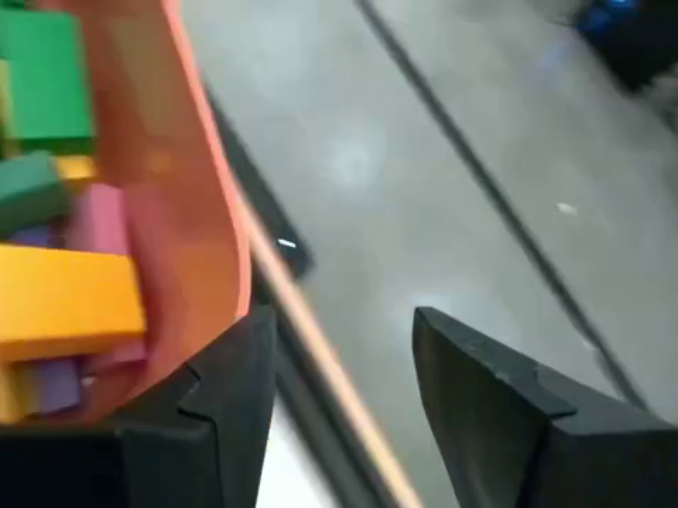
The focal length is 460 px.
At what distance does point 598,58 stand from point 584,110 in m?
0.415

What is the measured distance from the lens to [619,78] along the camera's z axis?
2.260m

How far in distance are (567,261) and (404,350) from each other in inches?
30.42

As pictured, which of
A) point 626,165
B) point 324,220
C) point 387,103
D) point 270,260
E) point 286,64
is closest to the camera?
point 270,260

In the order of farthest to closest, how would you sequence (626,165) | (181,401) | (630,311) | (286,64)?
(626,165) → (630,311) → (286,64) → (181,401)

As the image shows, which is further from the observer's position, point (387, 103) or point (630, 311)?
point (630, 311)

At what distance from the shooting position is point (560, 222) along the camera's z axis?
173.7cm

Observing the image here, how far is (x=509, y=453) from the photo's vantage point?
0.070 m

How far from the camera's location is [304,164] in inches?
52.77

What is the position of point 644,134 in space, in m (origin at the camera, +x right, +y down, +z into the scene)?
(1.373, -0.539, 2.211)

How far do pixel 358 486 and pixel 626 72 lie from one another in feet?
8.454

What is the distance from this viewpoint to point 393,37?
1711 mm

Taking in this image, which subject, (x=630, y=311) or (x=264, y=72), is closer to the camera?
(x=264, y=72)

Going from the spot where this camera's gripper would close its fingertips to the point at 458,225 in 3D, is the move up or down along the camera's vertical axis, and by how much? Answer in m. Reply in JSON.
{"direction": "up", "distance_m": 0.111}

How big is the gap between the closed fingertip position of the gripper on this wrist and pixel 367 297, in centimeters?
117.7

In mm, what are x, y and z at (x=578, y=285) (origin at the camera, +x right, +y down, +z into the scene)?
(816, 109, 1663)

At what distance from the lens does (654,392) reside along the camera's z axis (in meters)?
1.642

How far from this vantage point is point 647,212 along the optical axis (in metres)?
1.998

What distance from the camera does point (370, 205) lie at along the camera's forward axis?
139.4 cm

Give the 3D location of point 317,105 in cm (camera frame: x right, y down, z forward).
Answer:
(-7.1, -46.5, 144.2)

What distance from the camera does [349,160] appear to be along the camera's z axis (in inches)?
55.87

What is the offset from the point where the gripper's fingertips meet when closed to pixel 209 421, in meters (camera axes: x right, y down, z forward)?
(-0.016, 0.003, -0.052)

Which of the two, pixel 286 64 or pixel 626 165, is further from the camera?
pixel 626 165

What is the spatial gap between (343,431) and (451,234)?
1.330 metres

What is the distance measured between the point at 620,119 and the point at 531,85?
1.682 feet

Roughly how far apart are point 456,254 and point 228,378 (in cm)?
145.3

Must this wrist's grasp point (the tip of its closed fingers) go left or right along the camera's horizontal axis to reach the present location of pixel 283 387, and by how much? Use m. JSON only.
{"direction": "left", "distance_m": 0.026}
